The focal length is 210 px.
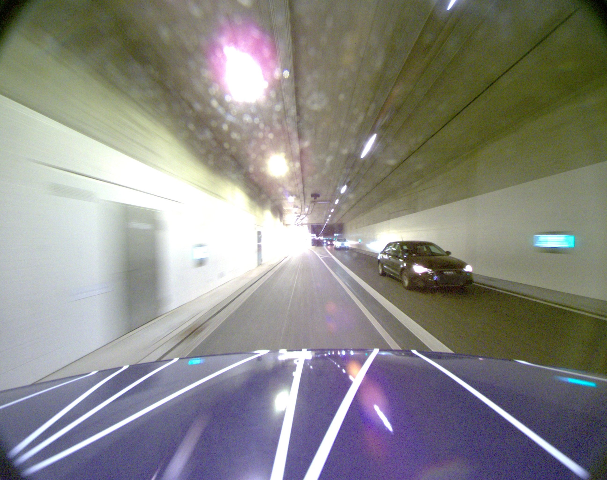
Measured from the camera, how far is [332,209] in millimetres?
23363

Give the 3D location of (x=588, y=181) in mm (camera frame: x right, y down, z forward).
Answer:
(6432, -1383, 4824)

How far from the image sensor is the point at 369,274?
10.1 m

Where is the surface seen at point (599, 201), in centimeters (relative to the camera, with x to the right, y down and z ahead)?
(642, -88, 464)

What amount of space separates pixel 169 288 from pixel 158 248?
0.96 meters

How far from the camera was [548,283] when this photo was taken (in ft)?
18.5

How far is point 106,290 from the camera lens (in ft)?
10.6

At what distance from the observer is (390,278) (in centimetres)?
745

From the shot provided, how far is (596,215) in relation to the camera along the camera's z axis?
15.4ft

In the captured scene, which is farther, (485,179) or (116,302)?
(485,179)

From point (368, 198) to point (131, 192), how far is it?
16.3 meters

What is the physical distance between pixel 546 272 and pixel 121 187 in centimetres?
990

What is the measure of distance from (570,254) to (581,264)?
291mm

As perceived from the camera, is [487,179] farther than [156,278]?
Yes

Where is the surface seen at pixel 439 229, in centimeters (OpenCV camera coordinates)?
(670, -62, 1056)

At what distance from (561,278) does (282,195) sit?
1415 centimetres

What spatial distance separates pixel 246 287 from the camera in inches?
304

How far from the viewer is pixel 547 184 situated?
5.69 m

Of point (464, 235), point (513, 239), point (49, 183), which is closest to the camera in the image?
point (49, 183)

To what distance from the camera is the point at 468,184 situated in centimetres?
856

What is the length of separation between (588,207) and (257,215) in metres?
12.4

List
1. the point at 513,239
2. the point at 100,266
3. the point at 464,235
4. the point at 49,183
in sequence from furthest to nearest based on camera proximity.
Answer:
the point at 464,235
the point at 513,239
the point at 100,266
the point at 49,183

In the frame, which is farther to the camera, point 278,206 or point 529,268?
point 278,206
